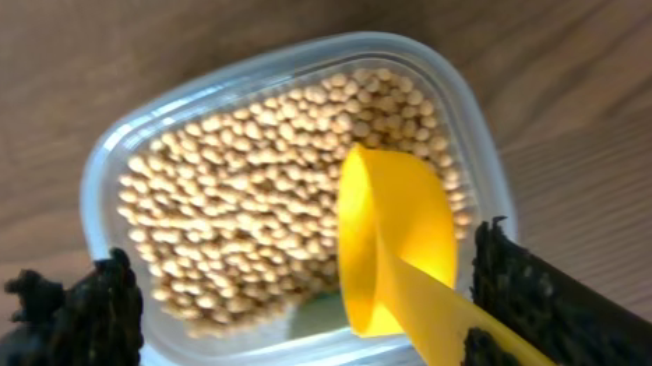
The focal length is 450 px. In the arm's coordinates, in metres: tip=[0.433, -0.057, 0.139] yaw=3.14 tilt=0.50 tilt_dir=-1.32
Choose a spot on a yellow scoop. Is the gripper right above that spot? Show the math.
Yellow scoop: at (395, 215)
Spot straight below the gripper: (324, 216)
Gap right in the image: about 0.027 m
Gap up in the image: about 0.008 m
Image right, in the arm's axes = (cos(yaw), sin(yaw)) = (cos(3.14), sin(3.14)) = (-1.000, 0.002)
Image up, in the arm's axes = (-sin(yaw), cos(yaw)) = (-0.002, -1.000)
Move = gap right * image right + gap up * image up = 0.027 * (-1.000, 0.002) + 0.008 * (-0.002, -1.000) = (-0.027, -0.008) m
Goal = tip + move = (0.433, -0.057) + (-0.027, -0.008) = (0.406, -0.065) m
Distance to move = sqrt((-0.027)^2 + (-0.008)^2) = 0.028 m
Lined up (within 0.02 m)? 0.028 >= 0.02, so no
